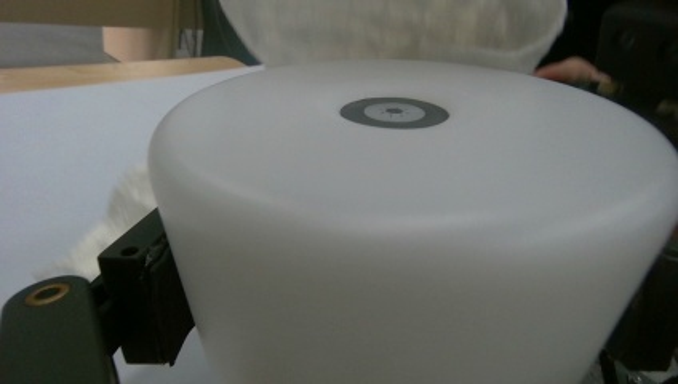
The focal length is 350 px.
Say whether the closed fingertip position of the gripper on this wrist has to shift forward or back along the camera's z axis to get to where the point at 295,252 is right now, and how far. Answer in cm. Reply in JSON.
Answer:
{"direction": "back", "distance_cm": 6.6}

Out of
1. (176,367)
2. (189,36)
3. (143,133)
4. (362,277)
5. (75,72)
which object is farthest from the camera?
(189,36)

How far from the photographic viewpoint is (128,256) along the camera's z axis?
0.069 metres

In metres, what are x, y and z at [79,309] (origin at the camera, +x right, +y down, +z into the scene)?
(-0.046, 0.021, 0.061)

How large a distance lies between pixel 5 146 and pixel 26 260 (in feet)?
0.410

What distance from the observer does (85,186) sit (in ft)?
0.840

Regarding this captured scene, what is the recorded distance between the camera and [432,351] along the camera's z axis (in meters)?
0.048

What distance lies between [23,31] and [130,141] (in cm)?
173.1

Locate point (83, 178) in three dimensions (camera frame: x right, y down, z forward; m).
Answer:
(-0.194, -0.011, 0.262)

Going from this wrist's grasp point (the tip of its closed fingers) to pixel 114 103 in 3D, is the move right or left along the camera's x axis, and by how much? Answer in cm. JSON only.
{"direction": "left", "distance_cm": 24.5}

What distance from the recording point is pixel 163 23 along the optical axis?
1.596 meters

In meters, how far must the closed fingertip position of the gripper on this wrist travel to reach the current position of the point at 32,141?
0.308

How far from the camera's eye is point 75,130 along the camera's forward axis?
30.6 centimetres

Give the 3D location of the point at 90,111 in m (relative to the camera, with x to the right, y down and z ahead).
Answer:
(-0.243, -0.079, 0.337)

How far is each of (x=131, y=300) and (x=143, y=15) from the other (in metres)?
1.848

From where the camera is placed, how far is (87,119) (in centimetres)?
32.4

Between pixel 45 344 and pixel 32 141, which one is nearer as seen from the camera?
pixel 45 344

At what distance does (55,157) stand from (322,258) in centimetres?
31.7

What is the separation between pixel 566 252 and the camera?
0.142 ft

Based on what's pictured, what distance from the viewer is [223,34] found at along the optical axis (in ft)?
4.357

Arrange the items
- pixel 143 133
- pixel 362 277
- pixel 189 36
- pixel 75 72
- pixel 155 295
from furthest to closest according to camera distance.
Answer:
pixel 189 36 > pixel 75 72 > pixel 143 133 > pixel 155 295 > pixel 362 277

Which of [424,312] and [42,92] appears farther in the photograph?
[42,92]

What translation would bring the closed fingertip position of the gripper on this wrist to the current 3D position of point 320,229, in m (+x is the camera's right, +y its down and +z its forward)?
(-0.012, 0.003, -0.067)

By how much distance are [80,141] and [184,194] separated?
12.41 inches

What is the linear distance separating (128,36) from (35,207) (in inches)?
72.47

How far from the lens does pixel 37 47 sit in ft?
4.960

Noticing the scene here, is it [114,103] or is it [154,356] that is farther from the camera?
[114,103]
